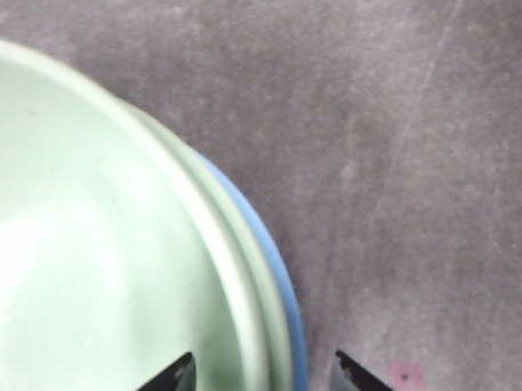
In order to align with the green bowl at (66, 255), should the arm translate left or right? Answer: left
How much farther forward along the gripper's axis is the green bowl at (66, 255) than the fingertips? Answer: 3.3 centimetres
Compute the up-down displacement of the green bowl at (66, 255) from the gripper's pointing axis in the gripper's frame. Answer: 1.8 centimetres up
